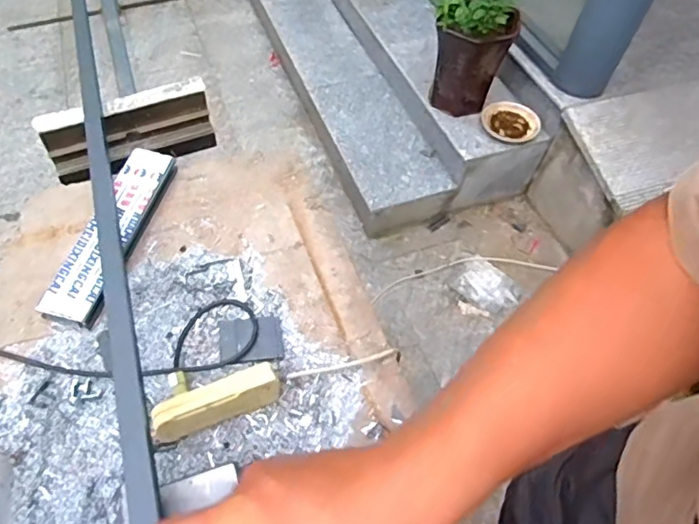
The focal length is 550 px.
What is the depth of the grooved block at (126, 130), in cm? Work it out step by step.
Edge pixels: (47, 152), (209, 112)
Actual span ~ 31.2 cm
Apparent span = sqrt((209 - 47)**2 + (152 - 112)**2) = 167 px
Distance = focal length * actual span / apparent span = 550 * 31.2 / 167 = 102.8 cm
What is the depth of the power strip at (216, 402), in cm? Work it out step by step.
Edge pixels: (151, 428), (279, 378)
Actual span ~ 17.9 cm
Apparent span = sqrt((279 - 151)**2 + (428 - 378)**2) = 137 px
Distance = focal length * actual span / apparent span = 550 * 17.9 / 137 = 71.9 cm
